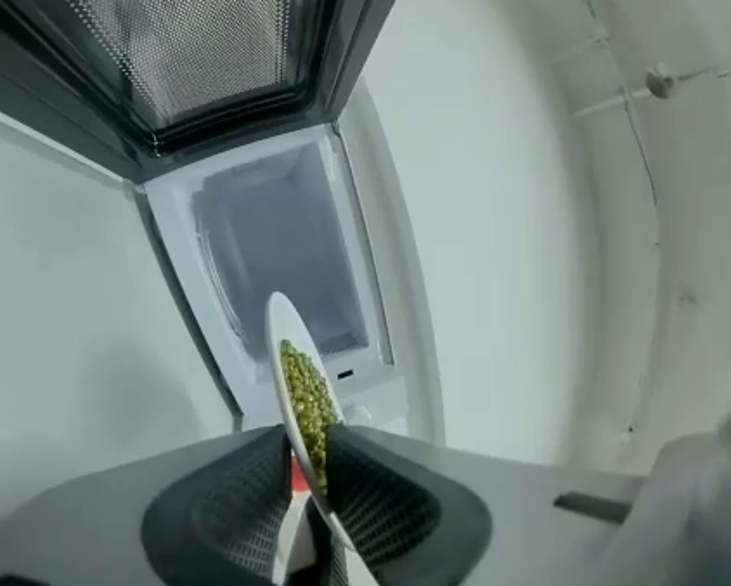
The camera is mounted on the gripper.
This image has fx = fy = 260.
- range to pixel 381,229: 124.9 centimetres.
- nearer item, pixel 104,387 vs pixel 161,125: Pixel 104,387.
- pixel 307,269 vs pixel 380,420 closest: Pixel 380,420.
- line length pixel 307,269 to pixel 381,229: 75.5 centimetres.
